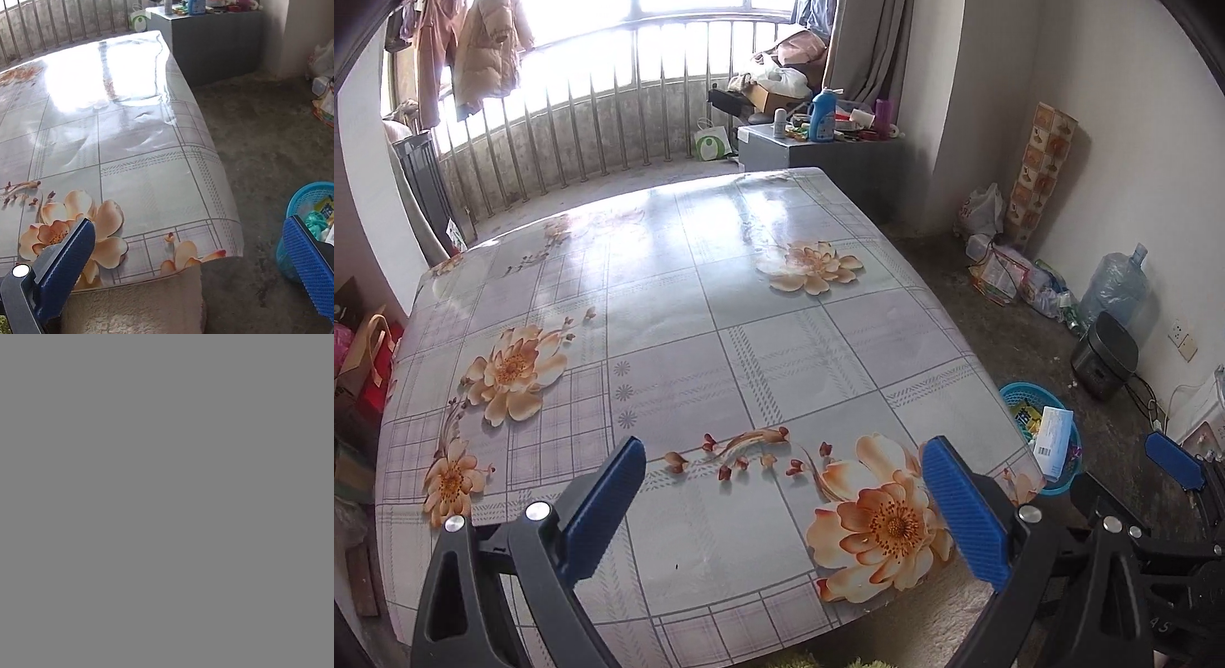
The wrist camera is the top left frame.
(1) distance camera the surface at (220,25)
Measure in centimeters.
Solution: 102.2 cm.
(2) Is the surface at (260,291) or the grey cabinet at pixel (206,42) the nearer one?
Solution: The surface at (260,291).
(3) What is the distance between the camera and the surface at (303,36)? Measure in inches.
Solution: 41.9 in.
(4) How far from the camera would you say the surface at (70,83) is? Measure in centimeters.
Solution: 40.6 cm.
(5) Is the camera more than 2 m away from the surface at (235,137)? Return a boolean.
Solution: False
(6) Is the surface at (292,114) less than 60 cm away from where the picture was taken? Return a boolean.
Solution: False
